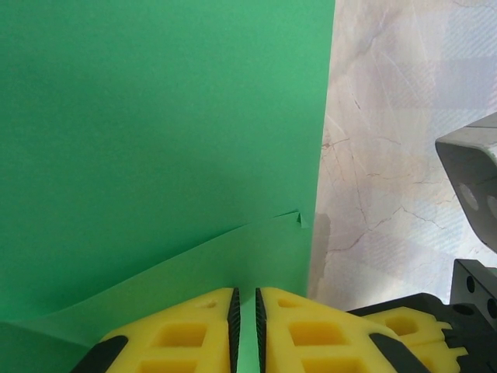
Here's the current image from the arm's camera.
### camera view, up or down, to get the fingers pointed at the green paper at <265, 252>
up

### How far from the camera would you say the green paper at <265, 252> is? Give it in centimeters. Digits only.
9.6

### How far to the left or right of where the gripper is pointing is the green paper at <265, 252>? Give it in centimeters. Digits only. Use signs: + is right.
+0.6

